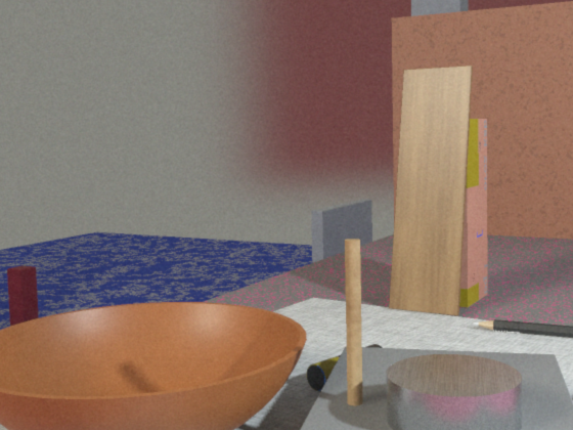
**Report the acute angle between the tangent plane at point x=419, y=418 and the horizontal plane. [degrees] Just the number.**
90

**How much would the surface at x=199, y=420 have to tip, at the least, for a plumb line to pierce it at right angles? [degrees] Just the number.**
57

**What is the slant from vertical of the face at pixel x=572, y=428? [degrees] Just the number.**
90

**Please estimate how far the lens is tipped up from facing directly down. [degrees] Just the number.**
83

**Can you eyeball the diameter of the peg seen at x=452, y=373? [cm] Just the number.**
5.1

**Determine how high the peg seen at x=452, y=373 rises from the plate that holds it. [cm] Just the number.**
1.8

